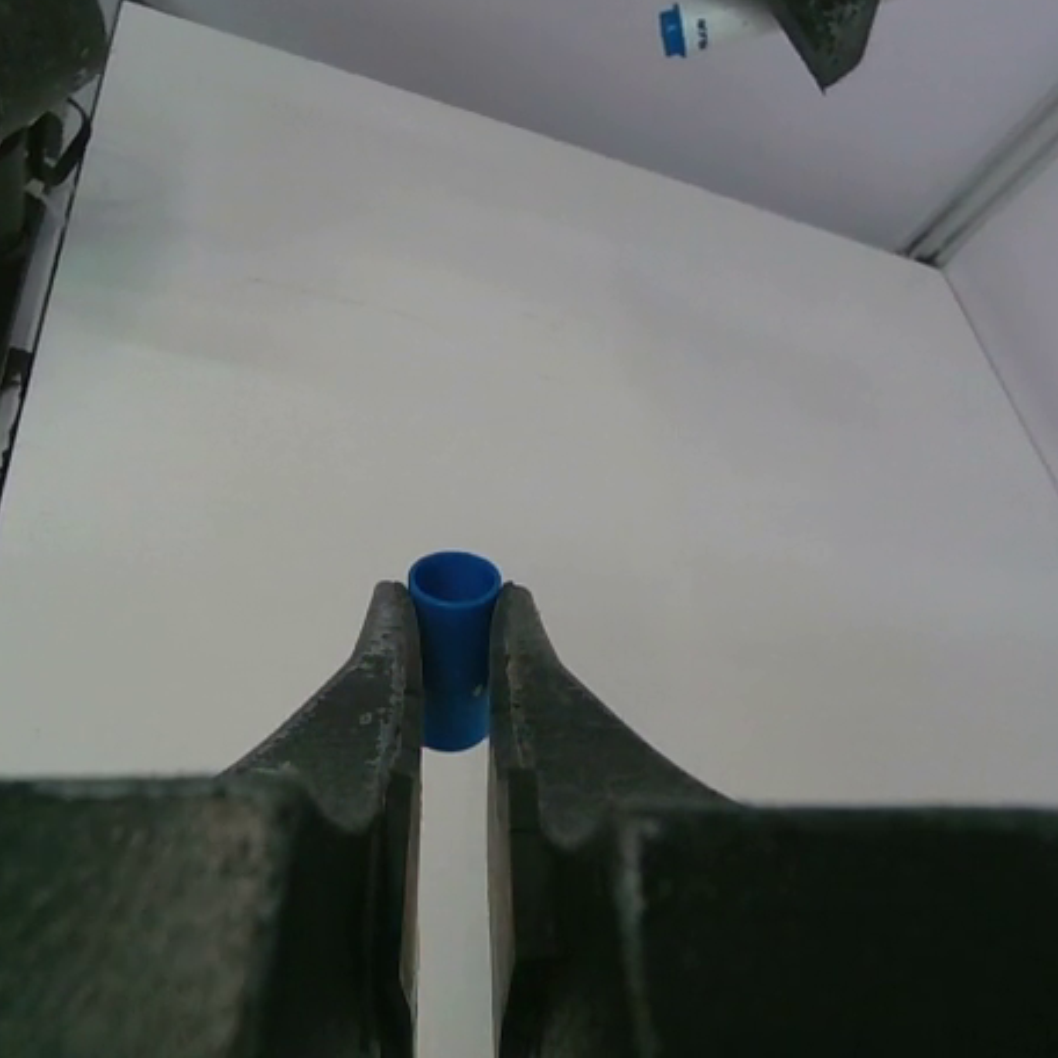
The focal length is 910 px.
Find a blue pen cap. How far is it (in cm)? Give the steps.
Location: (453, 583)
Endpoints: (454, 553), (454, 750)
Span in the image = 750 − 553 = 197 px
Physical span ≈ 3.3 cm
Depth = focal length × physical span / span in the image = 910 × 3.3 / 197 = 15.2 cm
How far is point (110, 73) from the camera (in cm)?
52.3
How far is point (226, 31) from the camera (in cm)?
65.1
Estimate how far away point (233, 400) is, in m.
0.43
